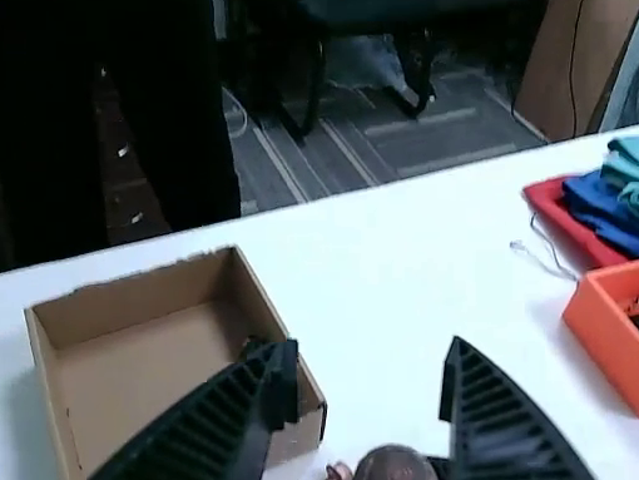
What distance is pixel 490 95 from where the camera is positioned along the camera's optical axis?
91.03 inches

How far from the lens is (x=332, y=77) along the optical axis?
7.390 feet

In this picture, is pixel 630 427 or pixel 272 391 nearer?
pixel 272 391

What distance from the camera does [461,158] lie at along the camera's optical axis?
1975 mm

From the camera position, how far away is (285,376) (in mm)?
120

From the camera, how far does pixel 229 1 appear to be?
2.043 m

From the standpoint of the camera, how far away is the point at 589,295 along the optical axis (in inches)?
17.60

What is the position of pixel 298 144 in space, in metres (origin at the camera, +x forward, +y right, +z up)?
(1.972, -0.071, 0.330)

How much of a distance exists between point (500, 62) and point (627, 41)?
2.442 feet

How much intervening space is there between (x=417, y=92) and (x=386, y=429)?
2.032 meters

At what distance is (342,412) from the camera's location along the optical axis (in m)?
0.407

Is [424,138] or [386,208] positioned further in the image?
[424,138]

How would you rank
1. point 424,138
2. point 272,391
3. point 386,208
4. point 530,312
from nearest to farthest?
point 272,391, point 530,312, point 386,208, point 424,138

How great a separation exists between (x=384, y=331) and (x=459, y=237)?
0.471 feet

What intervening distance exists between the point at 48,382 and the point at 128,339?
0.283 ft

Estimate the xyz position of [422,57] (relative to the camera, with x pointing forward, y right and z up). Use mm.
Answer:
(1960, 354, 626)

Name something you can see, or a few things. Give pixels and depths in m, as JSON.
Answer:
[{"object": "orange rectangular tray", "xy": [603, 344], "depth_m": 0.441}, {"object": "open brown cardboard box", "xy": [139, 298], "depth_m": 0.437}]

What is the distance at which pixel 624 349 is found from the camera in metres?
0.420
